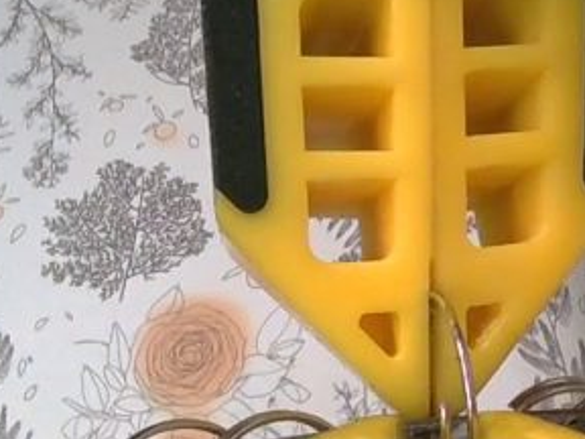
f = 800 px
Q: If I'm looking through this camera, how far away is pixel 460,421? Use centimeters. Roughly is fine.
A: Approx. 10 centimeters.
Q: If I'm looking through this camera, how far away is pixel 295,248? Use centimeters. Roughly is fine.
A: Approx. 9 centimeters.
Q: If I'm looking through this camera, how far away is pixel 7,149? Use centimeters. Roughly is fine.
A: Approx. 35 centimeters.
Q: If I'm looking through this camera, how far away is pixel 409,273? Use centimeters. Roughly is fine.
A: Approx. 10 centimeters.
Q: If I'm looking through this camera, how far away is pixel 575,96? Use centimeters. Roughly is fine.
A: Approx. 9 centimeters.
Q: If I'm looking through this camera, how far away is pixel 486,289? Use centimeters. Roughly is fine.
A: Approx. 10 centimeters.
